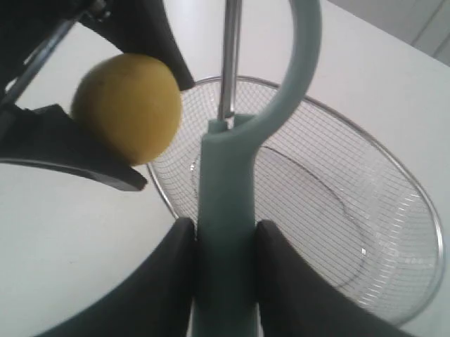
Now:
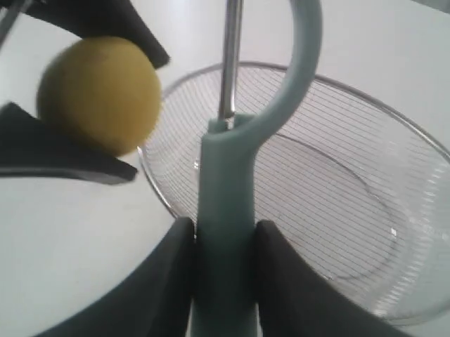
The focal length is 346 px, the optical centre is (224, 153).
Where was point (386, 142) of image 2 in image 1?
[366, 169]
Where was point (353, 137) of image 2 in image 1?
[337, 161]
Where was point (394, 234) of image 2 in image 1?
[364, 253]
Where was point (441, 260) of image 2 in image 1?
[403, 281]
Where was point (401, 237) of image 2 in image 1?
[370, 257]
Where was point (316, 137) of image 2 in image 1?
[303, 156]
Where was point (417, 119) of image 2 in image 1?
[395, 151]
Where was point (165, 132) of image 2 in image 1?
hidden
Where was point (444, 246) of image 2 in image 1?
[406, 268]
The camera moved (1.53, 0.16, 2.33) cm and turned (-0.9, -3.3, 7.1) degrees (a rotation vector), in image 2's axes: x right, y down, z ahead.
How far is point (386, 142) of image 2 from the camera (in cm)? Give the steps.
Same point in image 1: (366, 169)
Lens distortion: small
Corrected for the turn = (366, 169) rotated by (0.9, 3.3, -7.1) degrees = (390, 145)
Parallax in x = 390 - 386 = 4 px, too small to triangulate
Estimated depth ≈ 34.3 cm
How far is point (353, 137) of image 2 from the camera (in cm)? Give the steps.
Same point in image 1: (337, 161)
Lens distortion: small
Corrected for the turn = (337, 161) rotated by (0.9, 3.3, -7.1) degrees = (359, 140)
Parallax in x = 359 - 353 = 6 px, too small to triangulate
Estimated depth ≈ 36.4 cm
